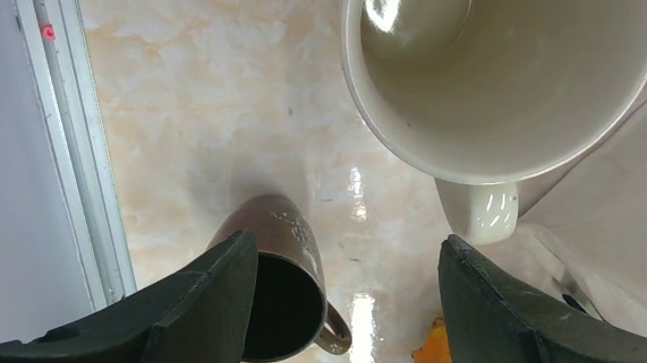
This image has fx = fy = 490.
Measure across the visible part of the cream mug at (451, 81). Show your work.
Physical size ≈ 8.8 cm
Edge pixels: (347, 81), (646, 81)
Size in the image = 646 − 347 = 299 px
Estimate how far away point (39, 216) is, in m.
0.315
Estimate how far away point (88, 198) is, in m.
0.344
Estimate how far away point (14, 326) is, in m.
0.286
